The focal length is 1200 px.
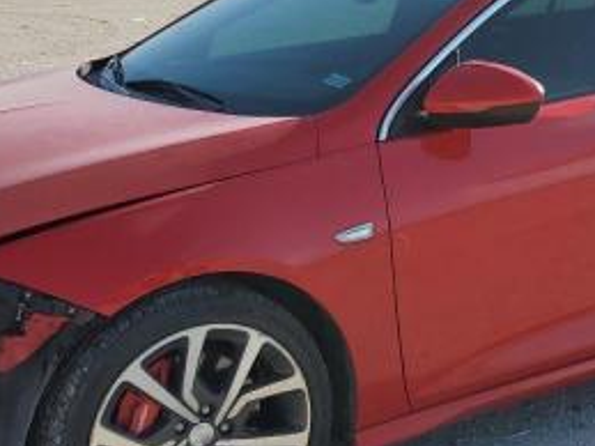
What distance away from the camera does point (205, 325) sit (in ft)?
9.70

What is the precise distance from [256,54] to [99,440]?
1.42 metres

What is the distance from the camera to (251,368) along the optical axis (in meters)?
3.08

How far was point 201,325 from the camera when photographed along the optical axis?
2952 millimetres

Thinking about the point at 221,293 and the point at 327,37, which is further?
the point at 327,37

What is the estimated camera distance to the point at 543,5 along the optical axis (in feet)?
11.6

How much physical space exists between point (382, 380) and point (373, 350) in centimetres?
10

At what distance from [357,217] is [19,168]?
0.85 m

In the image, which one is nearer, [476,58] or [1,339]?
[1,339]

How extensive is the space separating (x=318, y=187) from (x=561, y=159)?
755 millimetres

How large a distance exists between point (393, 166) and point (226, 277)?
1.78 feet

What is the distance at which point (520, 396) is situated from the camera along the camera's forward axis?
347 cm

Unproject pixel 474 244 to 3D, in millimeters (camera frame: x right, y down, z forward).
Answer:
(484, 60, 3256)

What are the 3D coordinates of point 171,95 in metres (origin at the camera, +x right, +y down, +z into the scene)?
(-0.37, -0.38, 3.64)

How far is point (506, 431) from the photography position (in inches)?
150

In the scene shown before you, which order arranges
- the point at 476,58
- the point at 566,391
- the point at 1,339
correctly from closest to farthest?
the point at 1,339 → the point at 476,58 → the point at 566,391

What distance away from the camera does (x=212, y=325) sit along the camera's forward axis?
297 centimetres

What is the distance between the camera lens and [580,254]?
11.3 ft

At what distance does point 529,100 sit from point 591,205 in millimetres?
459

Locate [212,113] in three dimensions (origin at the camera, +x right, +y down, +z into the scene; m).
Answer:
(-0.23, -0.30, 3.34)

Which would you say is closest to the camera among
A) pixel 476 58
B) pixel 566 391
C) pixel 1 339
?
pixel 1 339

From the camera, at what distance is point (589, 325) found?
3.53m

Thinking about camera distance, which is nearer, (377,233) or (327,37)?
(377,233)
